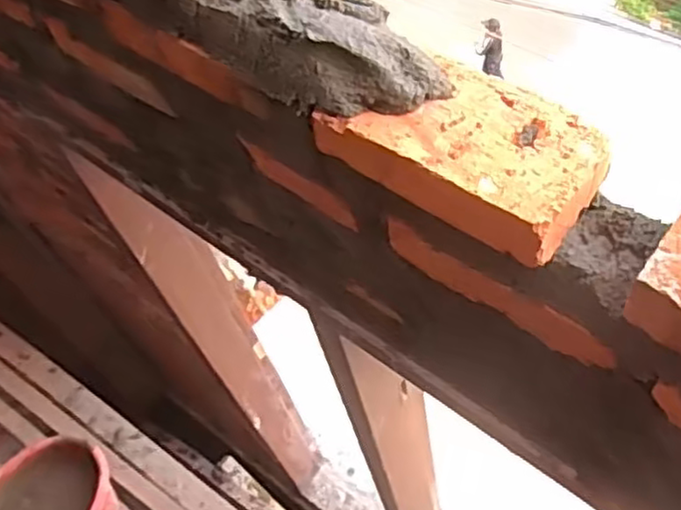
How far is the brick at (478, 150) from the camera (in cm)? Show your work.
Edge pixels: (313, 114), (558, 246)
Physical span ~ 19.3 cm
Span in the image = sqrt((558 - 313)**2 + (246 - 114)**2) = 278 px
Focal length ~ 690 px
Distance from the camera = focal length * physical span / span in the image = 690 * 19.3 / 278 = 47.9 cm
